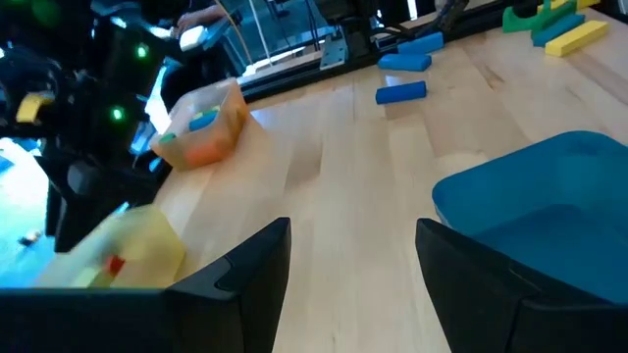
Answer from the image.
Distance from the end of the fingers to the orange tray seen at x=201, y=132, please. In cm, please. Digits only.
43.8

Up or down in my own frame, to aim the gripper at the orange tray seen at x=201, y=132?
down

